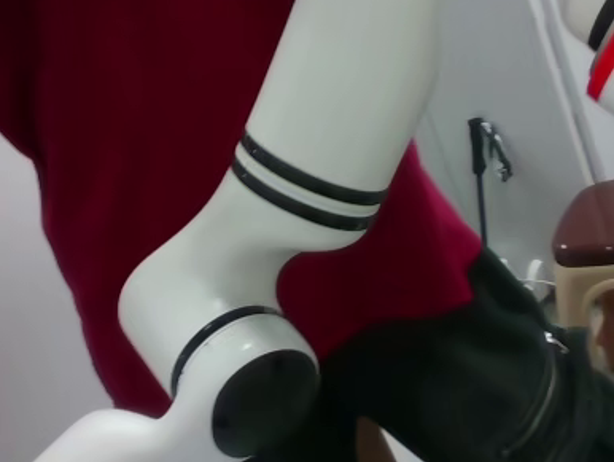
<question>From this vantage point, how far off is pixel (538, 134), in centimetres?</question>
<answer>217.3cm</answer>
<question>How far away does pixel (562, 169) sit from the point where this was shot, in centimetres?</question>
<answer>218.1cm</answer>
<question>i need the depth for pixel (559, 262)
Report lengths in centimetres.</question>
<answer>178.2cm</answer>
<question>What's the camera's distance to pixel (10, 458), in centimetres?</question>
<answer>132.1cm</answer>
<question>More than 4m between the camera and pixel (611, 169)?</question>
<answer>no</answer>
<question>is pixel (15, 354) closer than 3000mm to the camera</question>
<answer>yes</answer>
